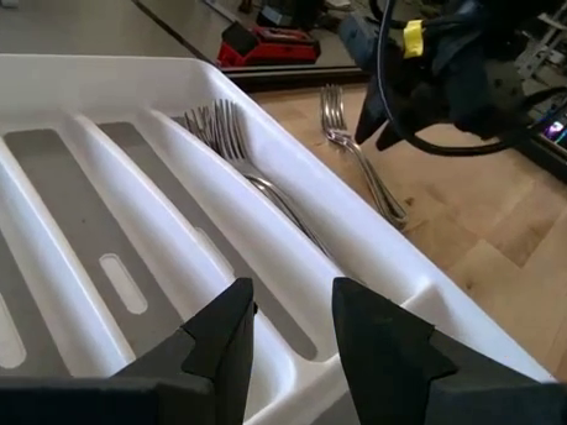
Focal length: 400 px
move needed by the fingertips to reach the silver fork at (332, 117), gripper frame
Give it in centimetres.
Using the gripper's own axes, the move from the fingertips to the silver fork at (332, 117) is 7.9 centimeters right, 1.4 centimeters up and 39.8 centimeters forward.
